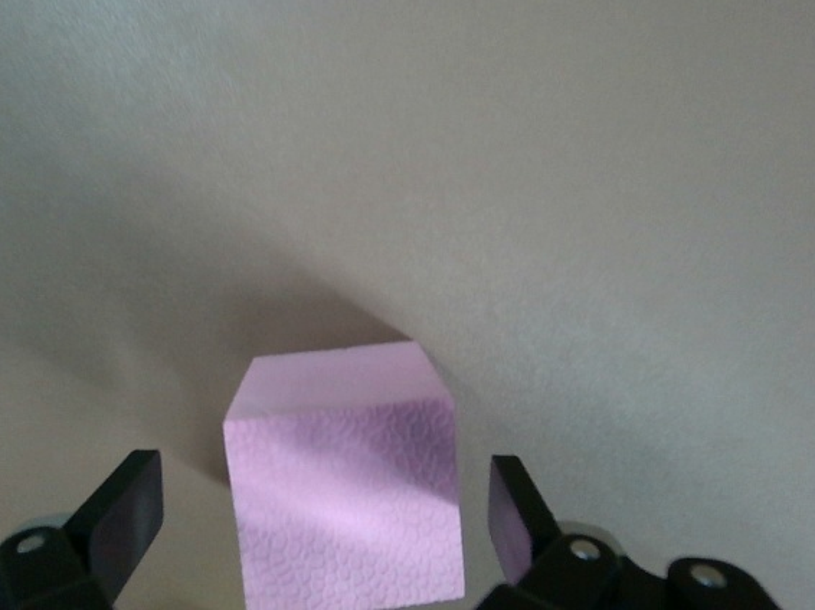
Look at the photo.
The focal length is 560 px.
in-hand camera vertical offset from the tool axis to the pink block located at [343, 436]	2 centimeters up
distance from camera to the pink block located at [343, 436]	14 centimeters
